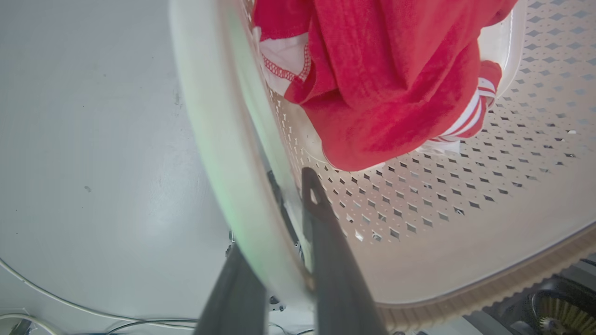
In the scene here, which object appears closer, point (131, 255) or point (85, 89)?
point (85, 89)

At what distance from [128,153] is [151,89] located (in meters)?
0.12

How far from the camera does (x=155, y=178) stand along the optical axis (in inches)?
16.23

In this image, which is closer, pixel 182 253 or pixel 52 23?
pixel 52 23

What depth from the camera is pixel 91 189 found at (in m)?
0.40

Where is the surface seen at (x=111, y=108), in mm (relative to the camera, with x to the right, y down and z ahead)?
(-304, -85, 364)

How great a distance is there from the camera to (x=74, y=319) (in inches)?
18.91

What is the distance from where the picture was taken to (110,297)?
0.48 metres

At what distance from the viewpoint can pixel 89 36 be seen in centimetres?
33.0

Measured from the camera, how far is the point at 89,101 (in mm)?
356

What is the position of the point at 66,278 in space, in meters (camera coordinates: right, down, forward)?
(-0.477, 0.242, 0.443)

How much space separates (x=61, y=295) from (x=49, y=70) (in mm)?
461

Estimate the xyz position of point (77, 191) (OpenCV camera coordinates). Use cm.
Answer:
(-39.5, 5.6, 39.5)

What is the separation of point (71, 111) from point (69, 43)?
4.12 inches

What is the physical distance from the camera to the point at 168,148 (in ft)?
1.31

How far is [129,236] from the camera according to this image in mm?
440

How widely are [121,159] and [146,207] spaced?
100 millimetres

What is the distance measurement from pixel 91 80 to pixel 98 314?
51.0cm

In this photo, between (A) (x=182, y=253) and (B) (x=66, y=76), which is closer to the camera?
(B) (x=66, y=76)

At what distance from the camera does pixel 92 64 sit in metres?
0.34

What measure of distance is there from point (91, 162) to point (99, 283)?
0.27 meters
